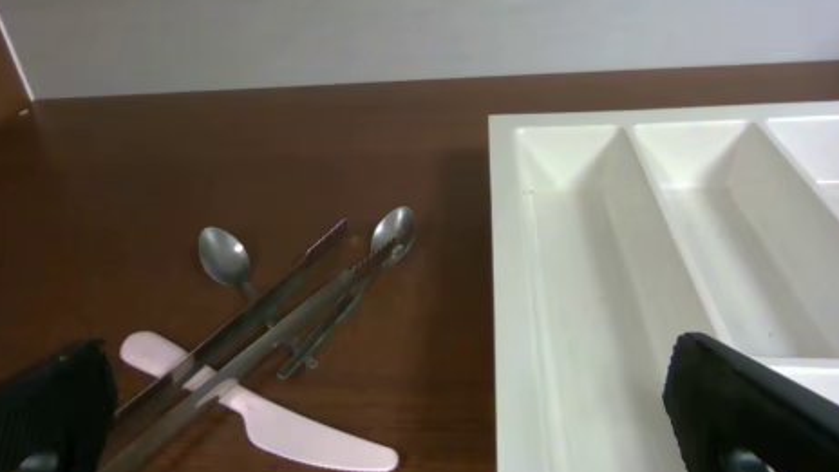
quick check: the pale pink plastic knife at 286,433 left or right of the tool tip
left

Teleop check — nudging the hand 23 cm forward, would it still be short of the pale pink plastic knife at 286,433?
nope

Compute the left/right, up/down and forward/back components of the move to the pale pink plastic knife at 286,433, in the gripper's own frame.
left 5.0 cm, then down 16.2 cm, then forward 11.8 cm

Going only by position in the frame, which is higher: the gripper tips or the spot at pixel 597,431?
the gripper tips

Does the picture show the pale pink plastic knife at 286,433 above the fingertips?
nope

